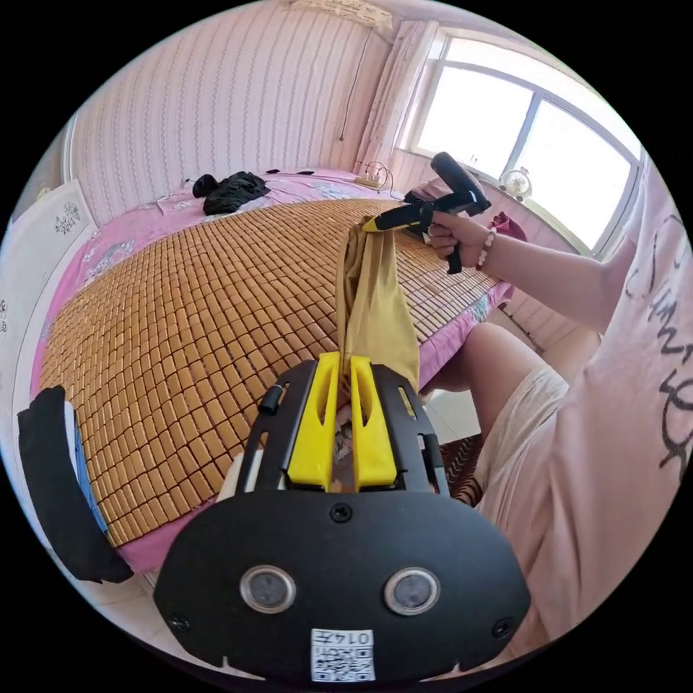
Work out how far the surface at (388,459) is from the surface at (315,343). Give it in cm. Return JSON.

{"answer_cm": 29.9}

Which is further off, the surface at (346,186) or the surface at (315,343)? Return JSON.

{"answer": "surface at (346,186)"}

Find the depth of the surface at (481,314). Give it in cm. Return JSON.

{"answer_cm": 56.5}

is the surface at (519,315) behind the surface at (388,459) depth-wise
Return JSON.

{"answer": true}

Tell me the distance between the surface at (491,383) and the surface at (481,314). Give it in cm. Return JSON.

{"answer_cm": 30.5}

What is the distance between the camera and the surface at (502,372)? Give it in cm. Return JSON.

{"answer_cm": 34.2}

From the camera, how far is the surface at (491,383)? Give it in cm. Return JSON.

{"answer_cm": 36.0}

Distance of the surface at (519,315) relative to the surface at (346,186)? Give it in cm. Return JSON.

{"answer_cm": 186.2}

